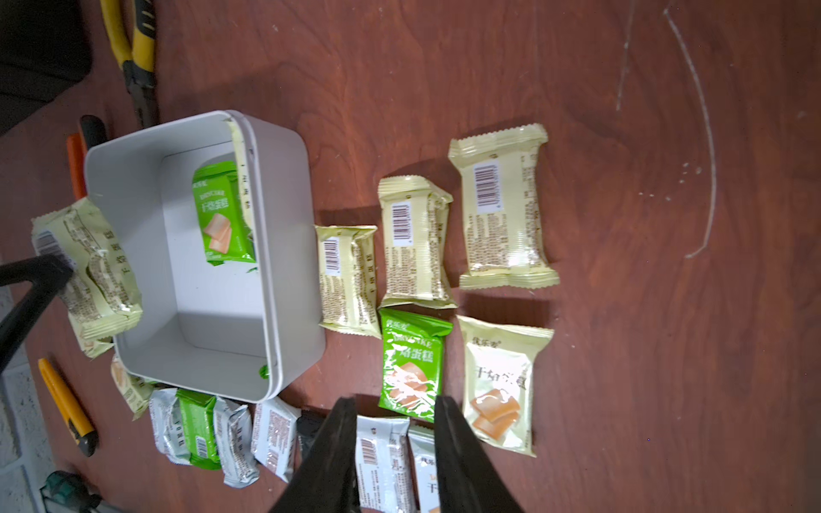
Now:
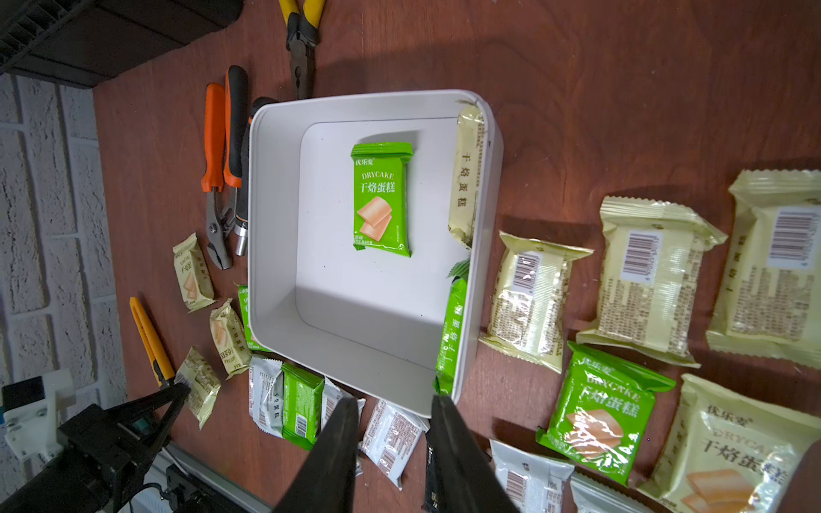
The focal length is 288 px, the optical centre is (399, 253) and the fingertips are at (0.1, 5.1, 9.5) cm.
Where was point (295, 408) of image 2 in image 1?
[194, 430]
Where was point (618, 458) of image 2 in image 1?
[429, 402]
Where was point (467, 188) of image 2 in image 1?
[248, 192]
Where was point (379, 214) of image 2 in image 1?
[221, 229]
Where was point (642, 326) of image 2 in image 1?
[414, 282]
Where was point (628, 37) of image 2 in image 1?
[369, 46]
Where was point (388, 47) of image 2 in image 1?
[210, 80]
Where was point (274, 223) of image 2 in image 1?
[142, 255]
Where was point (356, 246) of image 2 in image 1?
[211, 261]
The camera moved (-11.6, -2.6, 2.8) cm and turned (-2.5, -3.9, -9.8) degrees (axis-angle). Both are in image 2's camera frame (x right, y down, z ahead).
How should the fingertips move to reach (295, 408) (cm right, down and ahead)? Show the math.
Same point in image 1: (194, 430)
Lens distortion: small
Corrected for the turn = (194, 430) rotated by (2.5, 3.9, 9.8) degrees = (202, 373)
Parallax in x = 202 - 295 = -93 px
Pixels from centre = 202 - 399 = -197 px
Depth = (focal length * move right - pixels from centre * move ahead) / parallax = (288 * (-11.6) - (-197) * 2.8) / (-93) = (-3340.8 - (-551.6)) / (-93) = -2789.2 / (-93) = 30.0 cm
Right of the camera: about -10.8 cm
Down from the camera: about 15.0 cm
From the fingertips = (right, down, depth) - fingertips = (-10.8, 15.0, 30.0) - (0.1, 5.1, 9.5) = (-10.9, 9.9, 20.5) cm
Between the fingers? no
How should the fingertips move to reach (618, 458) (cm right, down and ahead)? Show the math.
Same point in image 1: (429, 402)
Lens distortion: small
Corrected for the turn = (429, 402) rotated by (2.5, 3.9, 9.8) degrees = (424, 392)
Parallax in x = 424 - 618 = -194 px
Pixels from centre = 424 - 399 = 25 px
Depth = (focal length * move right - pixels from centre * move ahead) / parallax = (288 * (-11.6) - 25 * 2.8) / (-194) = (-3340.8 - 70) / (-194) = -3410.8 / (-194) = 17.6 cm
Right of the camera: about 13.5 cm
Down from the camera: about 11.7 cm
From the fingertips = (right, down, depth) - fingertips = (13.5, 11.7, 17.6) - (0.1, 5.1, 9.5) = (13.4, 6.6, 8.1) cm
Between the fingers? no
